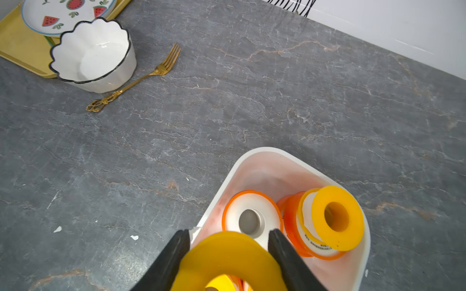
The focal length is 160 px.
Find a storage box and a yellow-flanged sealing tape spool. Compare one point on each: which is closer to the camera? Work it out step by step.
Storage box: at (262, 151), depth ≈ 20.3 cm
Yellow-flanged sealing tape spool: at (227, 259), depth ≈ 7.7 cm
Comparison: 7.7 < 20.3
Closer: yellow-flanged sealing tape spool
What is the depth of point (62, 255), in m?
0.230
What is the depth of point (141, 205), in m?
0.249
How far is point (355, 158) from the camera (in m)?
0.264
